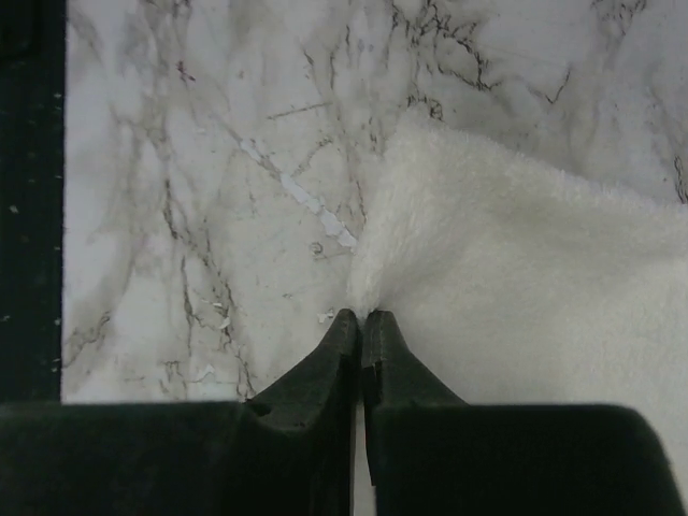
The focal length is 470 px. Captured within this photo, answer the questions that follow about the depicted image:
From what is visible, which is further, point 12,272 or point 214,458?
point 12,272

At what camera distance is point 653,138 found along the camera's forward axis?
0.547 ft

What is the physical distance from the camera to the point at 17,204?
0.28 m

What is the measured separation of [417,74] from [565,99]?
6.3cm

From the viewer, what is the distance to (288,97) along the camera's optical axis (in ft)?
0.73

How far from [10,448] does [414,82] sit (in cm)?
19.7

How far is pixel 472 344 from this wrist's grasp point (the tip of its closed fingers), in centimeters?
4.6

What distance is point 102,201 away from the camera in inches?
10.05

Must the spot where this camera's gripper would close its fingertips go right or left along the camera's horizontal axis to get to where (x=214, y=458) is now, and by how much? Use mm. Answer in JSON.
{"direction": "left", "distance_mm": 16}

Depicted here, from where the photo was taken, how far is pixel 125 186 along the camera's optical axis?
0.25 meters

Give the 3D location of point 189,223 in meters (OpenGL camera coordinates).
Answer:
(-0.075, 0.017, -0.236)

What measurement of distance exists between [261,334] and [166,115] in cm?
12.2

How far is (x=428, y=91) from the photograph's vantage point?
19.8 cm

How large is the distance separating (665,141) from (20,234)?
0.32 metres

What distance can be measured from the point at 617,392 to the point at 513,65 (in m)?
0.14

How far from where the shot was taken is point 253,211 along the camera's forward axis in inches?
8.83

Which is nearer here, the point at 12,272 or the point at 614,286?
the point at 614,286

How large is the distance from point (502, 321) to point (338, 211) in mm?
87

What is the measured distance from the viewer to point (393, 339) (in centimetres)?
11.4

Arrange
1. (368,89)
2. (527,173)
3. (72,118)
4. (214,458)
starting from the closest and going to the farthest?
(214,458) < (527,173) < (368,89) < (72,118)

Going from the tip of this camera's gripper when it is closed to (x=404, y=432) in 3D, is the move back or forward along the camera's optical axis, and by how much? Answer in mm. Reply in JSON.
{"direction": "back", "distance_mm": 116}

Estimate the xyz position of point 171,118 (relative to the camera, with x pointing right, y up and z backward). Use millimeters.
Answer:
(-86, 70, -243)

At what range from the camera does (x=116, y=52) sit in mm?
258

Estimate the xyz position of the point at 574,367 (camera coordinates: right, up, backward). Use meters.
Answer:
(0.085, -0.040, -0.164)

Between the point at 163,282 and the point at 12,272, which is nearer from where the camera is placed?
the point at 163,282

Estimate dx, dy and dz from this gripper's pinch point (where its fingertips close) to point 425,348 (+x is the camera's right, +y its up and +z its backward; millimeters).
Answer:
(22, -14, -18)

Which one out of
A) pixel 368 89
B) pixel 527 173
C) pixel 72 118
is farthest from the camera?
pixel 72 118
